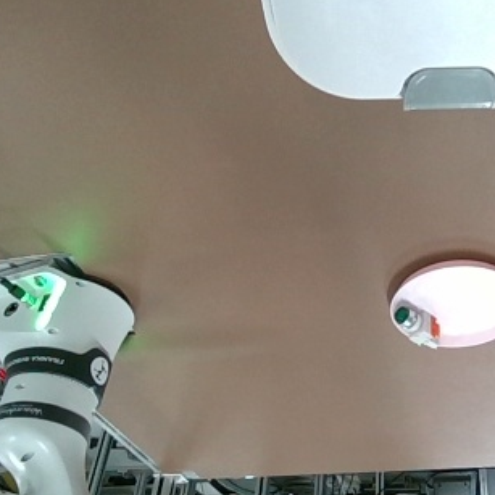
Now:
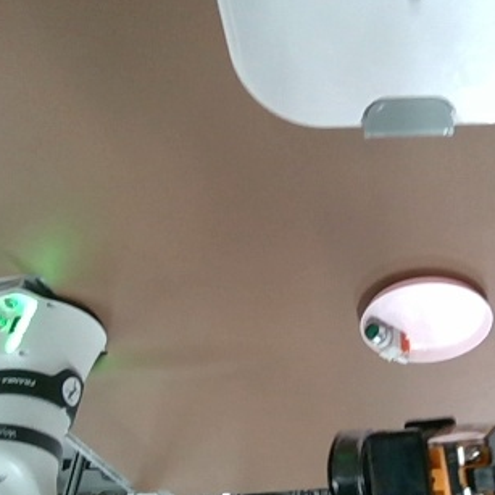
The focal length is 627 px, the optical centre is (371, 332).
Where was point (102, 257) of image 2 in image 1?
[130, 235]
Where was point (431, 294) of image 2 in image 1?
[463, 277]
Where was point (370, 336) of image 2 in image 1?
[399, 320]
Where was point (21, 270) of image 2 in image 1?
[51, 248]
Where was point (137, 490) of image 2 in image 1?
[163, 470]
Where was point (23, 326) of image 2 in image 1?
[52, 304]
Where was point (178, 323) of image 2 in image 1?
[205, 303]
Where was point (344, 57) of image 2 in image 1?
[384, 23]
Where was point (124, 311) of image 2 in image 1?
[152, 291]
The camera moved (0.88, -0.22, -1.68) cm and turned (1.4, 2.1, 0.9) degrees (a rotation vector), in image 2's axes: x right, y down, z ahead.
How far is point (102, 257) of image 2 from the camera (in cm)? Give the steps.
In image 1: (130, 235)
Lens distortion: small
Corrected for the turn = (130, 235) rotated by (-1.4, -2.1, -0.9) degrees = (103, 253)
Disparity in y = 253 - 257 = -4 px, too small to triangulate
Estimated depth ≈ 78.0 cm
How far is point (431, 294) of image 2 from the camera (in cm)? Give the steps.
In image 1: (463, 277)
Lens distortion: small
Corrected for the turn = (463, 277) rotated by (-1.4, -2.1, -0.9) degrees = (439, 291)
Disparity in x = 439 - 431 = 8 px, too small to triangulate
Estimated depth ≈ 84.1 cm
